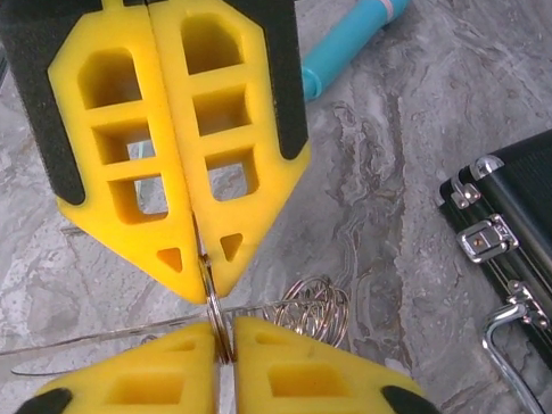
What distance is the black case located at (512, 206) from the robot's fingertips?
28.7cm

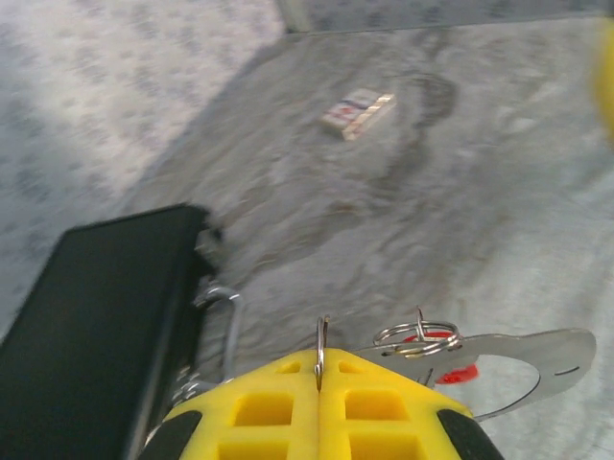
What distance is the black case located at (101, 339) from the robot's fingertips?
31.8cm

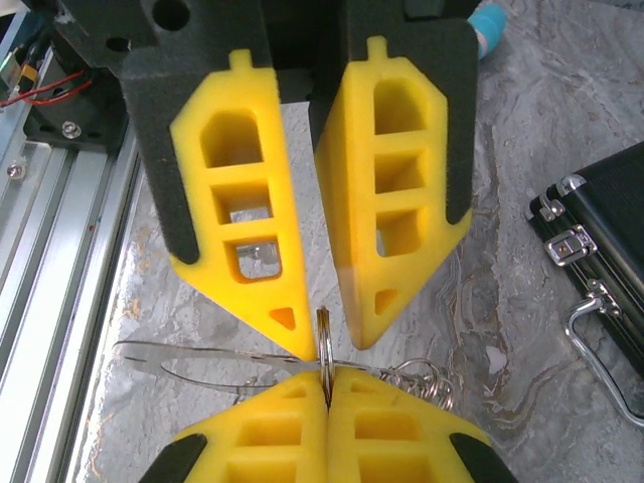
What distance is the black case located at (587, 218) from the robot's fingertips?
31.3cm

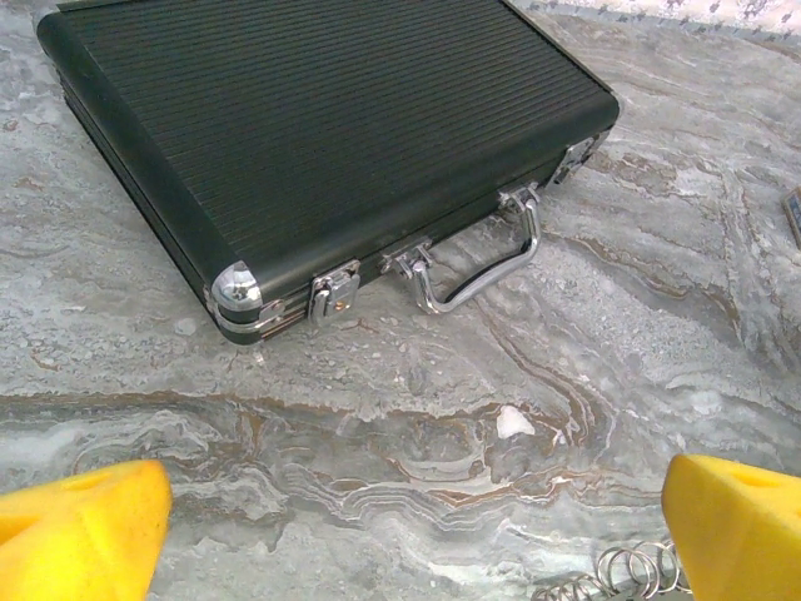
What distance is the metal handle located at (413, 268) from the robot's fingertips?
18.1cm

